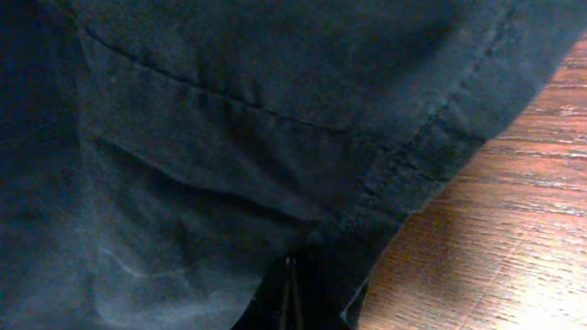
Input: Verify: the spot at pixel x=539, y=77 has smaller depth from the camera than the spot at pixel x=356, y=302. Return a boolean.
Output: True
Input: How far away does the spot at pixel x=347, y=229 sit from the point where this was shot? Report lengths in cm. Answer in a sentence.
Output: Along the camera's viewing axis, the spot at pixel x=347, y=229 is 8.9 centimeters out.
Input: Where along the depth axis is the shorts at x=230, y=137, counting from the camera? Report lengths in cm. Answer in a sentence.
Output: The z-distance from the camera to the shorts at x=230, y=137 is 9.7 centimeters.
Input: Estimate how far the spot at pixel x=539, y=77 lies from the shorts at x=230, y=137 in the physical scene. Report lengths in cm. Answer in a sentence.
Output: The shorts at x=230, y=137 and the spot at pixel x=539, y=77 sit about 8.3 centimeters from each other.
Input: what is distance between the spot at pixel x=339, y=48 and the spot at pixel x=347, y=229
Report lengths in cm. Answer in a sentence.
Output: A straight line from the spot at pixel x=339, y=48 to the spot at pixel x=347, y=229 would be 5.2 centimeters long.
